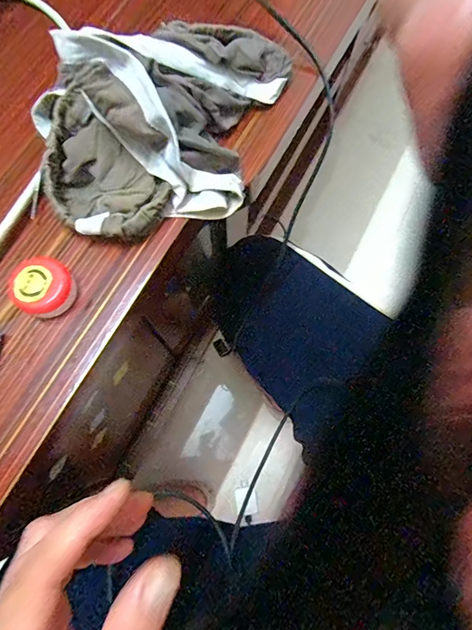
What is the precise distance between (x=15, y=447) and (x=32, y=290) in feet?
0.35

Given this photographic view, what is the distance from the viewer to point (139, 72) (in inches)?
9.70

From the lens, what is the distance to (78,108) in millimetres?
288

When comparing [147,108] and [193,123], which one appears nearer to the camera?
[147,108]

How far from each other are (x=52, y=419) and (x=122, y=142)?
0.20 metres

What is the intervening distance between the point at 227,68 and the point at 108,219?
15.3 centimetres

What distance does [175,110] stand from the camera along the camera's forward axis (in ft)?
0.88

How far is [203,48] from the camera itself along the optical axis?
282 millimetres

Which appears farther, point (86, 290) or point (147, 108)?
point (86, 290)

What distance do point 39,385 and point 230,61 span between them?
280 mm

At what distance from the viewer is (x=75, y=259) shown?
0.937 ft

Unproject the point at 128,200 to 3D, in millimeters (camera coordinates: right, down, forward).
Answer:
(-80, -85, 281)

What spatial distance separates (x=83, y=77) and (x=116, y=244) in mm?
109

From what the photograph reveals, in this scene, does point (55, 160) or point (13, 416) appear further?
point (55, 160)

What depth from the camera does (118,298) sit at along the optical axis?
28.4 centimetres

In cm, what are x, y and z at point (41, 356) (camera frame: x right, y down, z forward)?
(-13.6, 2.9, 26.3)

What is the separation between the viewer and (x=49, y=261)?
0.26 meters

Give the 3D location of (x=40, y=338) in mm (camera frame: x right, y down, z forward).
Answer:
(-138, 17, 267)

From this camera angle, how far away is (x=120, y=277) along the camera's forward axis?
28.8 centimetres

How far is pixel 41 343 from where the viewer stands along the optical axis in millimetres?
266

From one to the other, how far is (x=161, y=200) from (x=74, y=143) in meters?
0.08
